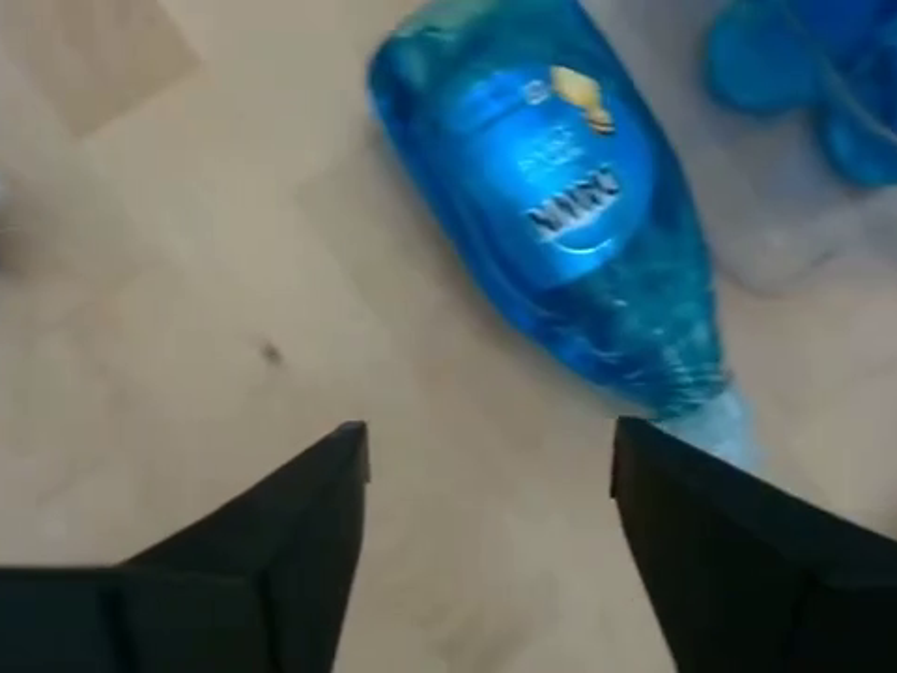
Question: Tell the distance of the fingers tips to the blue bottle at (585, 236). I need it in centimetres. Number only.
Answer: 8.7

